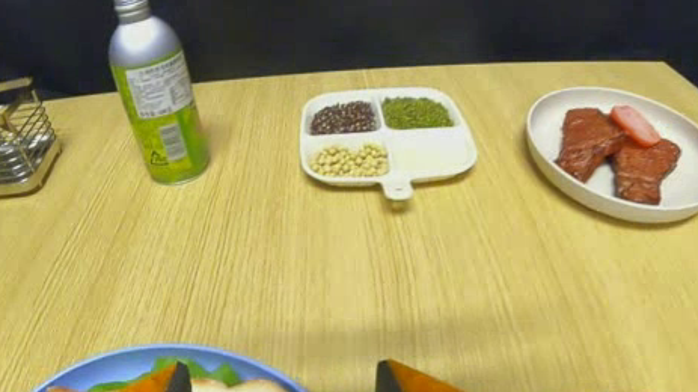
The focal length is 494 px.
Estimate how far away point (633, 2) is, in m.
0.534
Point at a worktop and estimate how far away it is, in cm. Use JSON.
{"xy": [273, 270], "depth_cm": 34.8}
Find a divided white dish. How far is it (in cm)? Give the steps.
Pixel: (389, 140)
Opposite edges: (300, 147), (475, 141)
Apparent size = sqrt((475 - 300)**2 + (147 - 141)**2) = 175 px
True size ~ 16.3 cm
Distance = focal length * true size / apparent size = 494 * 16.3 / 175 = 46.0 cm
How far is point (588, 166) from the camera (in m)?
0.368
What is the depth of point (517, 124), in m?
0.474
